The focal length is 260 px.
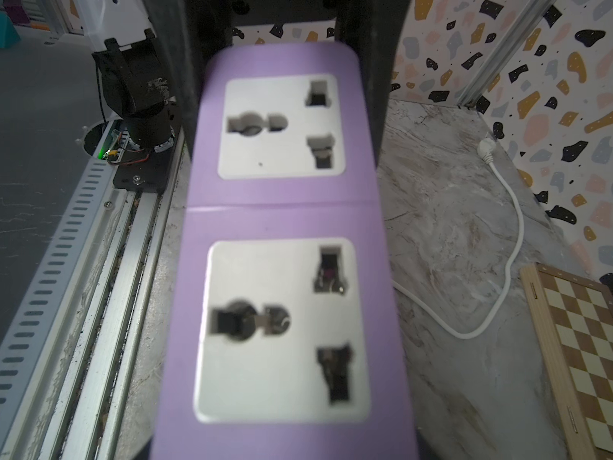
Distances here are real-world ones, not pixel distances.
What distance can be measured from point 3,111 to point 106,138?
165 mm

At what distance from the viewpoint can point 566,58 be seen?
22.25 inches

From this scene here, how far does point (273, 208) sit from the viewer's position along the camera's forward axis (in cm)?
6.0

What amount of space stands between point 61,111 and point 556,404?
2.745ft

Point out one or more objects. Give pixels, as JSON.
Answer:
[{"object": "cord", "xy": [520, 222]}]

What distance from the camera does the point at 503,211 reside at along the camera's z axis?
0.533 m

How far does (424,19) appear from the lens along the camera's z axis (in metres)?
0.615

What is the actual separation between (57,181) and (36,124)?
5.03 inches

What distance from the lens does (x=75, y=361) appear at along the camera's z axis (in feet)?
0.823

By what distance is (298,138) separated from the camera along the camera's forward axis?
2.61 inches

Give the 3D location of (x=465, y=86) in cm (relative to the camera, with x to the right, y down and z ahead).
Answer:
(43.9, -37.3, 75.3)

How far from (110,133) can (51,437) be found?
392 mm

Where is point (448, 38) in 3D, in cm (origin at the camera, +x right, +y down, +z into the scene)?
(34.1, -43.3, 65.0)

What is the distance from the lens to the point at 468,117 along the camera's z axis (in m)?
0.702

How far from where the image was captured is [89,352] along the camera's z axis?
0.862ft

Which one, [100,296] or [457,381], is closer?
[100,296]

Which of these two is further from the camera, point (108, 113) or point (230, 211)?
point (108, 113)
